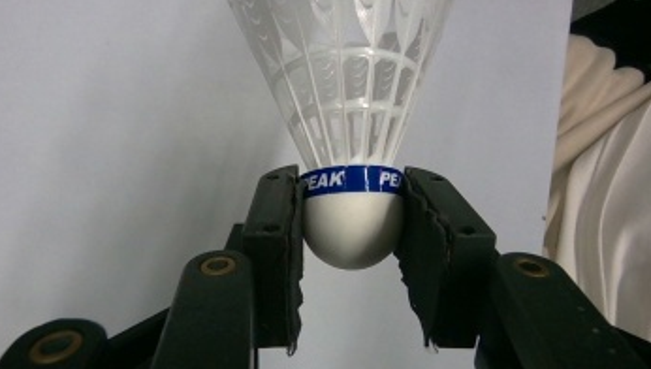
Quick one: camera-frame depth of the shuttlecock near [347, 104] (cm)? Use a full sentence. The z-distance from the camera to the shuttlecock near [347, 104] is 9.1 cm.
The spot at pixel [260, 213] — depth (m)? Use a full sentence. Relative to the camera, the spot at pixel [260, 213] sits at a depth of 0.084 m.
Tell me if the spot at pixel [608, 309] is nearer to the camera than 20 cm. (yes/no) No
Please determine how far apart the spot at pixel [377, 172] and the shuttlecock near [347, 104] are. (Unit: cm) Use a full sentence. Going straight from the spot at pixel [377, 172] to the shuttlecock near [347, 104] covers 1.7 cm.
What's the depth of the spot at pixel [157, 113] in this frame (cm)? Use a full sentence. Relative to the camera, the spot at pixel [157, 113] sits at a depth of 21.5 cm.
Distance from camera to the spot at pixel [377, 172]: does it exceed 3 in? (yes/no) Yes
